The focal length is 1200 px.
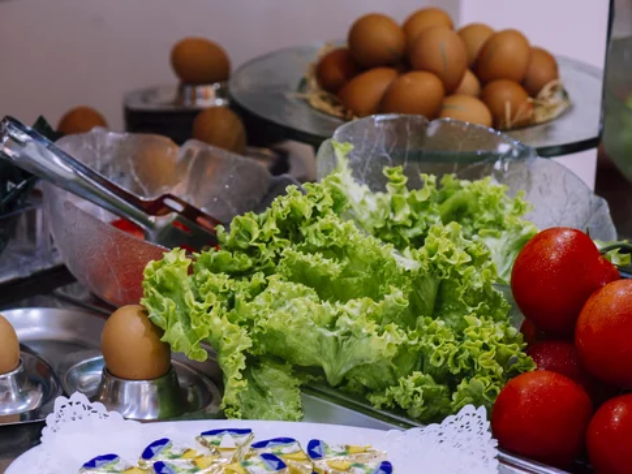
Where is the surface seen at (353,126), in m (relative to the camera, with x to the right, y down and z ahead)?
(0.05, -0.14, 1.48)

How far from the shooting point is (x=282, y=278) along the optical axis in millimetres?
1134

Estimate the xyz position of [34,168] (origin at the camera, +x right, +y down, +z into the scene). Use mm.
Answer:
(-303, -74, 1302)

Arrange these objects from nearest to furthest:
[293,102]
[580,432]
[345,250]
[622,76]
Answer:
[580,432] < [345,250] < [622,76] < [293,102]

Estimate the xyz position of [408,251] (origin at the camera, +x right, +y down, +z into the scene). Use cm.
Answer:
(9, 1, 118)

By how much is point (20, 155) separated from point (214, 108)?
0.64 meters

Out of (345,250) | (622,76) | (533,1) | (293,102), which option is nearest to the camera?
(345,250)

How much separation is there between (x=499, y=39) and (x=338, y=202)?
72 cm

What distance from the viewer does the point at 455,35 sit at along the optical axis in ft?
5.96

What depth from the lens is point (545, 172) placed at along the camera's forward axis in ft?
4.76

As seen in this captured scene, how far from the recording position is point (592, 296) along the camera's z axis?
3.20ft

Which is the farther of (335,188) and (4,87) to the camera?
(4,87)

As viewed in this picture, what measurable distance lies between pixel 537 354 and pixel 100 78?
2814 millimetres

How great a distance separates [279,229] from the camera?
1183 mm

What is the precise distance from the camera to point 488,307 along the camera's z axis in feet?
3.62

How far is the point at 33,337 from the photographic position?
1357mm

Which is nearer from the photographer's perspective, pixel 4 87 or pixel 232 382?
pixel 232 382

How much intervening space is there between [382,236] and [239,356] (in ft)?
0.97

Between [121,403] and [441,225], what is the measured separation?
0.35m

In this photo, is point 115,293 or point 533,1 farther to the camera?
point 533,1

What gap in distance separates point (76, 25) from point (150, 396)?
2595 millimetres

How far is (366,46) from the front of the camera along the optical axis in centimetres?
187

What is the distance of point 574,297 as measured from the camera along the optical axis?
3.29 ft
